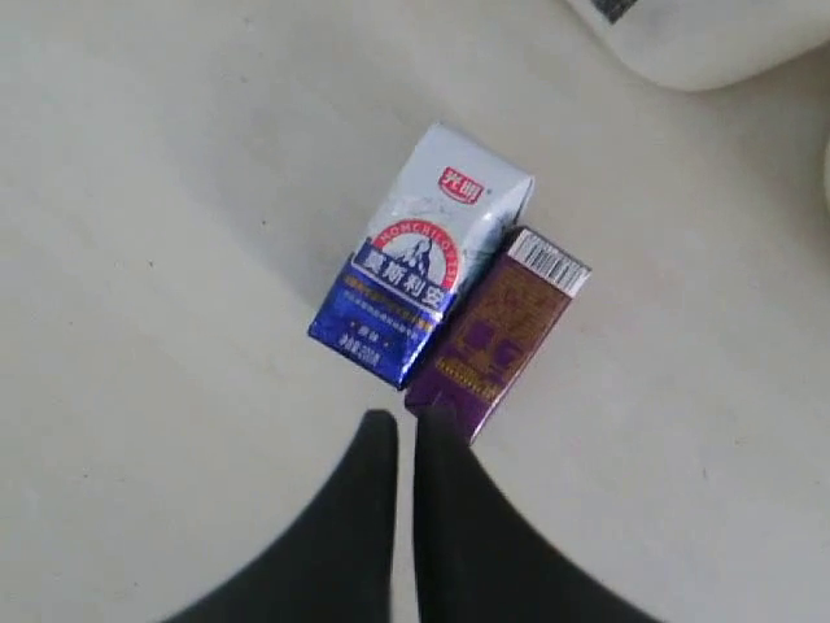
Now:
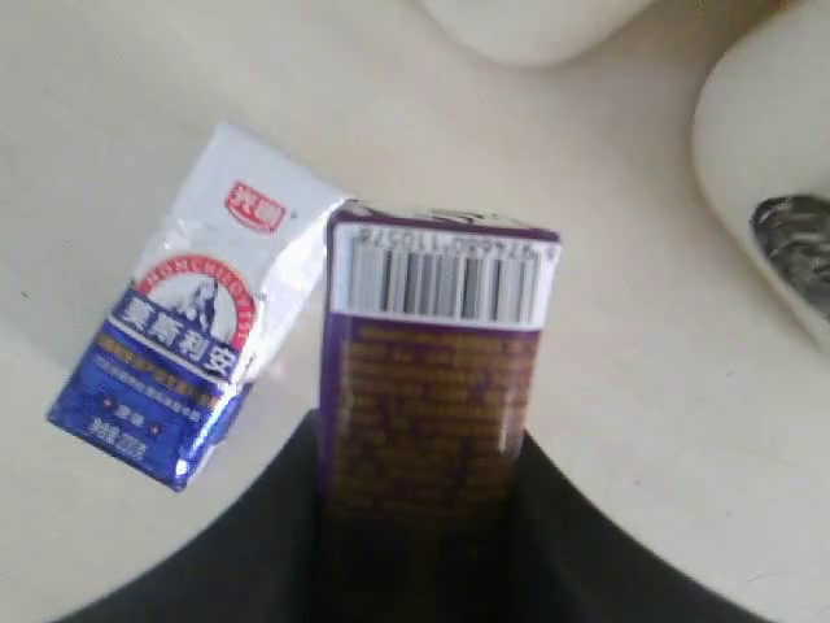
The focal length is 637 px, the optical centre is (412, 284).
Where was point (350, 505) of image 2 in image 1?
moved
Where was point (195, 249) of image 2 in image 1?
[415, 216]
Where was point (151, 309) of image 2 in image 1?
[383, 259]
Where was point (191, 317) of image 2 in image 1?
[412, 265]
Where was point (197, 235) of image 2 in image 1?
[417, 205]
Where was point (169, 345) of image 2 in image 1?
[396, 285]
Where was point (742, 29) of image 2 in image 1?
out of view
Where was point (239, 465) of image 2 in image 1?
hidden
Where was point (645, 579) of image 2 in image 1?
on the gripper
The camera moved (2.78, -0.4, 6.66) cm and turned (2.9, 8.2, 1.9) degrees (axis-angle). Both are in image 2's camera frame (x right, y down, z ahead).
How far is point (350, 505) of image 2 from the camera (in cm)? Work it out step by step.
Same point in image 1: it moved, so can't triangulate
Estimated depth ≈ 8.4 cm
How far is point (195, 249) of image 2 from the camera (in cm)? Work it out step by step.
Same point in image 1: (415, 216)
Lens distortion: small
Corrected for the turn = (415, 216) rotated by (-2.9, -8.2, -1.9) degrees = (322, 249)
Disparity in x = 322 − 195 = 127 px
Pixels from centre = 322 − 412 = -90 px
Depth = (focal length × move right − pixels from centre × move ahead) ÷ disparity = (637 × 2.78 − (-90) × 6.66) ÷ 127 = (1770.86 − (-599.4)) ÷ 127 = 2370.26 ÷ 127 = 18.7 cm
